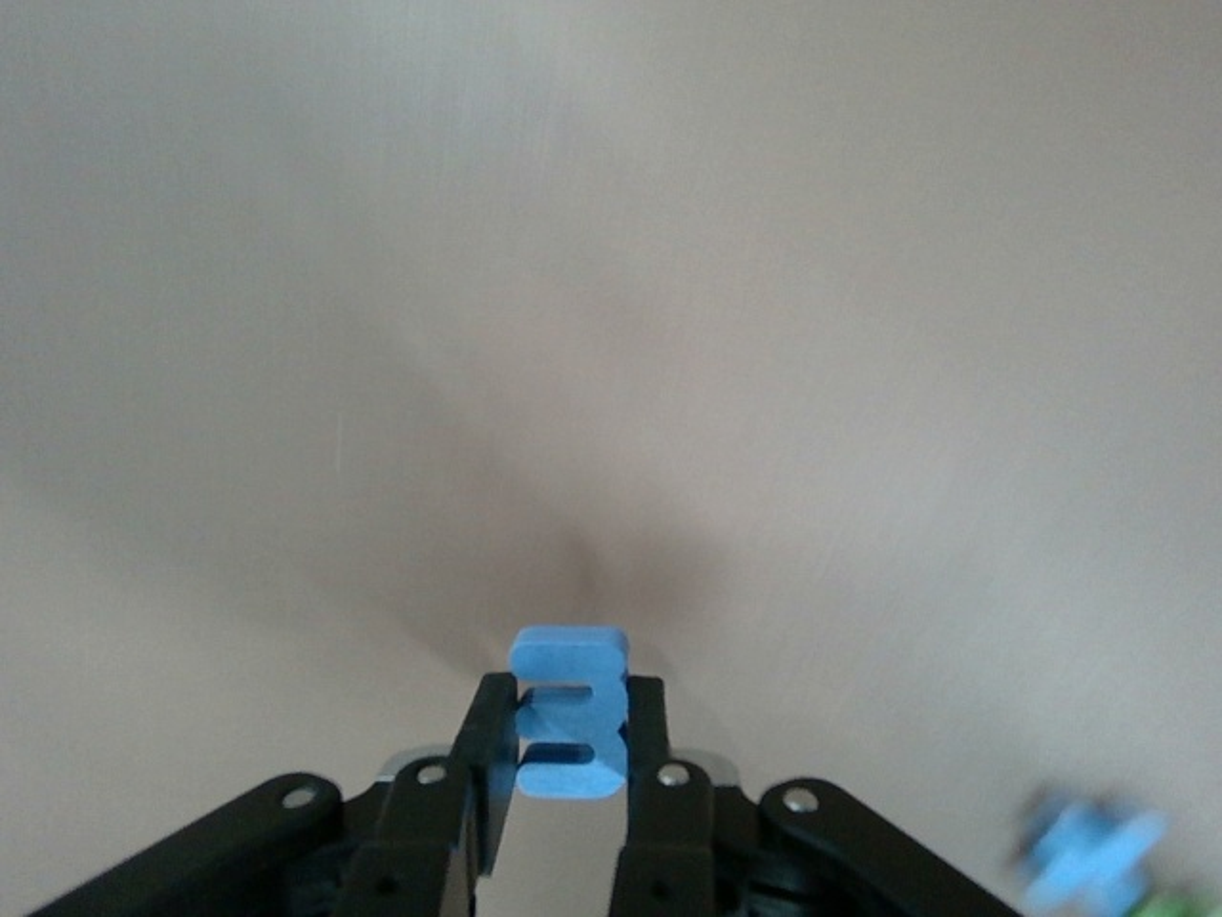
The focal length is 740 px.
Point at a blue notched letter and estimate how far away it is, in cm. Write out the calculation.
Pixel: (569, 711)
Endpoints: (568, 627), (568, 799)
Apparent size = 799 - 627 = 172 px
Physical size ~ 3.6 cm
Depth = focal length * physical size / apparent size = 740 * 3.6 / 172 = 15.5 cm
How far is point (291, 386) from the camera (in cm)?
17.2
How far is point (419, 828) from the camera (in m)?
0.099
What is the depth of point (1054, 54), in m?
0.155
